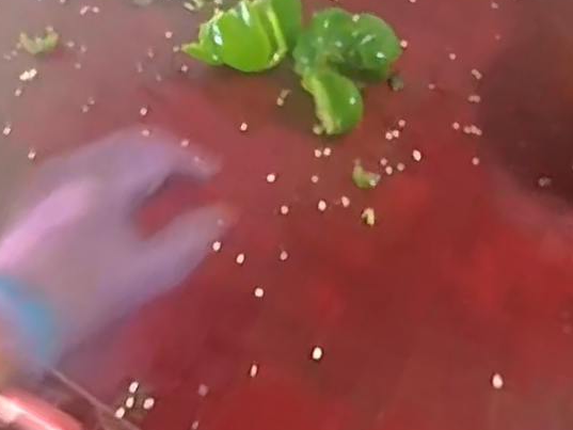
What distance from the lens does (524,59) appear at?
0.533 meters

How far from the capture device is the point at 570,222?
0.431 m

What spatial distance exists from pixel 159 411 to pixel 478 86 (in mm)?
310

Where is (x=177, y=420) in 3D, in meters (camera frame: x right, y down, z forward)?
(-0.055, 0.105, 0.386)

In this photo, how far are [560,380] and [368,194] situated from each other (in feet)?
0.523

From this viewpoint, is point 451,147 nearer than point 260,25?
Yes

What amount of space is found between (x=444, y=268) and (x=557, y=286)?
6.3 cm

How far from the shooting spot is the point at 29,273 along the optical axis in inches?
12.20

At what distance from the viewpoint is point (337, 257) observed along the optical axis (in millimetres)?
433

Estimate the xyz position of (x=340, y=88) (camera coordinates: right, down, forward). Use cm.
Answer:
(3.6, -8.5, 48.9)

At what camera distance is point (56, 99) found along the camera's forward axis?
56.6 centimetres

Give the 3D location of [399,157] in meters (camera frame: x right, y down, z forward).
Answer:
(0.074, -0.038, 0.480)

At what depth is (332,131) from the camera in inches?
19.54

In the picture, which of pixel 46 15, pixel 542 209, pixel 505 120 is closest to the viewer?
pixel 542 209

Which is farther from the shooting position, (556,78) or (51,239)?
(556,78)

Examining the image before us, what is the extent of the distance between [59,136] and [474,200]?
293mm

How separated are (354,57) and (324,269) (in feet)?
0.529

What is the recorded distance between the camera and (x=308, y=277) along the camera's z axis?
16.84 inches

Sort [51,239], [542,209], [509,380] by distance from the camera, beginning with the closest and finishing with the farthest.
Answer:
[51,239] < [509,380] < [542,209]

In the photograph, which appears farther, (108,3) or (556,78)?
(108,3)

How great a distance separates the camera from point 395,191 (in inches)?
18.18

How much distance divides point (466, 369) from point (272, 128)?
21.9cm

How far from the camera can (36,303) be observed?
30.8cm
